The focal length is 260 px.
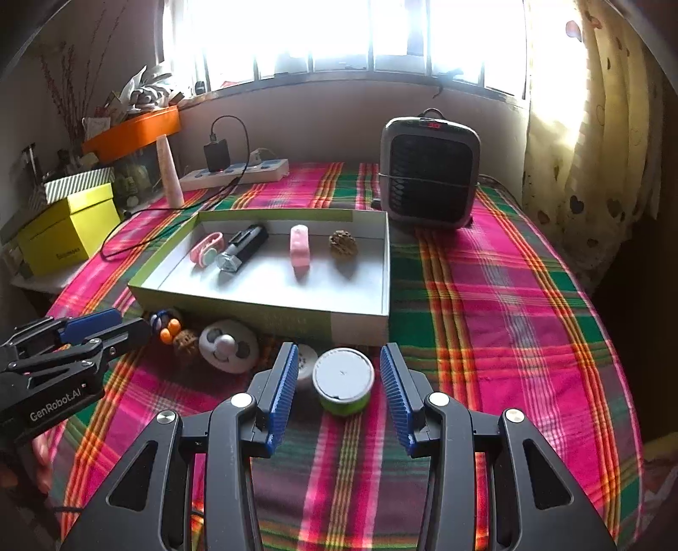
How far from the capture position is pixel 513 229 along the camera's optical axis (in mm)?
314

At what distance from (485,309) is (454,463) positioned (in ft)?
0.619

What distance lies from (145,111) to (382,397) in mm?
676

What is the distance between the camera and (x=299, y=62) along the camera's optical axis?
0.452 metres

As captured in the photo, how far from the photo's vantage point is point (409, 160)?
258 millimetres

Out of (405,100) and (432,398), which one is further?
(405,100)

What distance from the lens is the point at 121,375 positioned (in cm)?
16.1

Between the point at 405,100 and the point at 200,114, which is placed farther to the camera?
the point at 200,114

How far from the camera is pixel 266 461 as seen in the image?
0.410ft

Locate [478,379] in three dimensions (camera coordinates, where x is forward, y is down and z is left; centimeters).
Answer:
(15.7, 6.8, -10.1)

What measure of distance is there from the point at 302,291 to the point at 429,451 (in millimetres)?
183

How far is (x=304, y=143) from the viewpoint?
22.20 inches

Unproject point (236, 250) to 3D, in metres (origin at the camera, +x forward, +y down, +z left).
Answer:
(0.251, -0.035, 0.102)

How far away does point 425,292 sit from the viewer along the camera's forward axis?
0.225 m

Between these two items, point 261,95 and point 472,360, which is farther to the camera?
point 261,95

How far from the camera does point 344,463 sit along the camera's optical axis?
0.411 ft

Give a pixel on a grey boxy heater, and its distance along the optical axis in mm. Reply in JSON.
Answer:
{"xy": [430, 170], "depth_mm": 255}

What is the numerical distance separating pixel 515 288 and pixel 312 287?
0.675 feet

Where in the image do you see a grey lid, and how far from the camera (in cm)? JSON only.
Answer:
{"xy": [344, 382], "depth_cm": 13.5}
